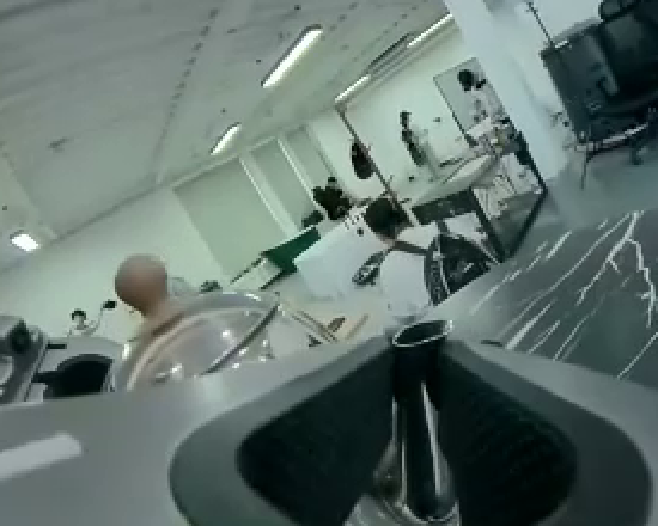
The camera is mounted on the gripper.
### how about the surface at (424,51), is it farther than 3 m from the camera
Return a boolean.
True

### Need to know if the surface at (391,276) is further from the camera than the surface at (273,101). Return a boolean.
False

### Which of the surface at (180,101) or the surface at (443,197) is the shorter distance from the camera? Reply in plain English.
Of the two, the surface at (180,101) and the surface at (443,197), the one nearest the camera is the surface at (443,197).

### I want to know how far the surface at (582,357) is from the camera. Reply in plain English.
The depth at the surface at (582,357) is 0.38 m.

